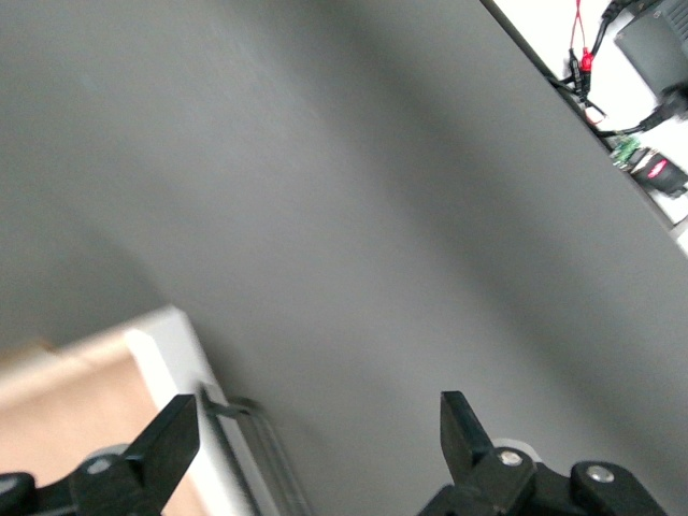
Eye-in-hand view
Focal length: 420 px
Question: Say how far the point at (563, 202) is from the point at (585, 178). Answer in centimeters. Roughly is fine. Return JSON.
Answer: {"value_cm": 3}

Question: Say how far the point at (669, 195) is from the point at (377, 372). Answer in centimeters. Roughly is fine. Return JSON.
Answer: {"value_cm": 38}

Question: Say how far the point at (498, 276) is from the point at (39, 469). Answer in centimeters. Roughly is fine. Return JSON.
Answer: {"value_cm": 44}

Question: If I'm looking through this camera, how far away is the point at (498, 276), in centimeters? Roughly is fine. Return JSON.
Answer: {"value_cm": 45}

